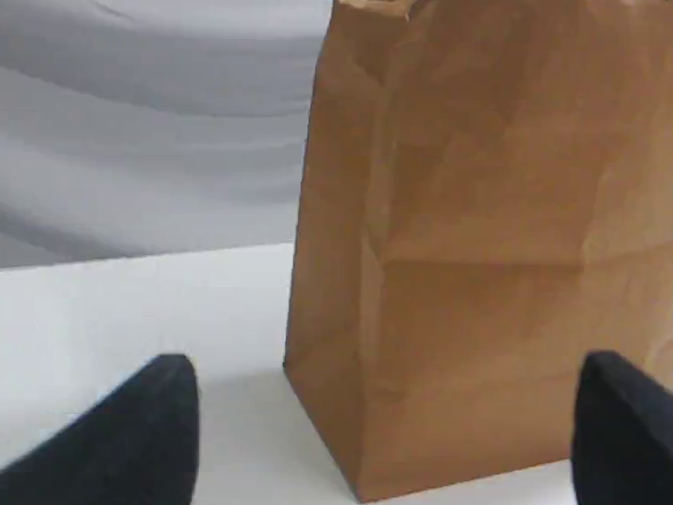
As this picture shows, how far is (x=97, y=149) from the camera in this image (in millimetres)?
1215

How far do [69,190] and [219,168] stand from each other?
0.222m

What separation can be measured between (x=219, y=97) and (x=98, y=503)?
119.7 centimetres

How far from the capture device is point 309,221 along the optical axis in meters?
0.492

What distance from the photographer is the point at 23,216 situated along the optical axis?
122.0 centimetres

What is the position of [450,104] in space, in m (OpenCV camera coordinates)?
(0.051, -0.066, 0.361)

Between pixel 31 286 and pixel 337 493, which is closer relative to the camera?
pixel 337 493

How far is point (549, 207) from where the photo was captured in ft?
1.282

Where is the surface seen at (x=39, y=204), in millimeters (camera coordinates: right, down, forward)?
(-432, -71, 1221)

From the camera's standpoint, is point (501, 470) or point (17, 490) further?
point (501, 470)

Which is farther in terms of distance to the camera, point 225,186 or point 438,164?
point 225,186

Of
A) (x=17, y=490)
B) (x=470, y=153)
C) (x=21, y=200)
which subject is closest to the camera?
(x=17, y=490)

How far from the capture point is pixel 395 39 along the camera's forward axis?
386mm

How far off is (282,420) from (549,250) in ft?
0.652

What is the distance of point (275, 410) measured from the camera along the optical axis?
513 millimetres

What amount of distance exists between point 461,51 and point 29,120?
3.109 feet

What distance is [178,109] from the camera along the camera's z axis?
4.034 ft

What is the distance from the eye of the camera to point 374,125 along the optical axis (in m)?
0.399

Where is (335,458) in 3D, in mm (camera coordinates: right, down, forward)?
(0, 115, 467)

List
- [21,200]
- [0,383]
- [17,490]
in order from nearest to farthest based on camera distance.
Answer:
[17,490] < [0,383] < [21,200]

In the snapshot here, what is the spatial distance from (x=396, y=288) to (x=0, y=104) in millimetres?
916

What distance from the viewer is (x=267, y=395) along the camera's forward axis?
52.7 cm

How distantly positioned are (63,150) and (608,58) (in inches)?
38.73
